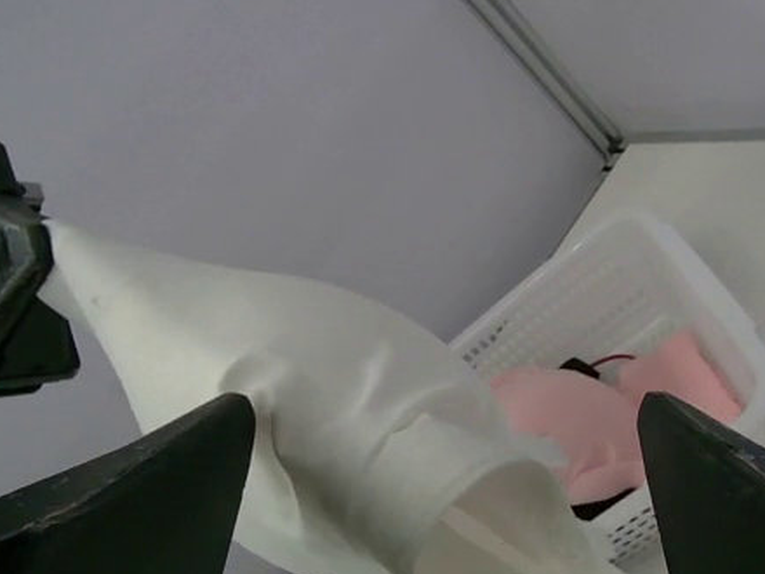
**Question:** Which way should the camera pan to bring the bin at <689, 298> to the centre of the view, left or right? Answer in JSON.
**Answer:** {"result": "right"}

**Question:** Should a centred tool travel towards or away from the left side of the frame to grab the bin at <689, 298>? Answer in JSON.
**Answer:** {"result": "away from"}

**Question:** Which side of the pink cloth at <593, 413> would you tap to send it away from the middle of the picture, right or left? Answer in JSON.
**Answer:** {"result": "left"}

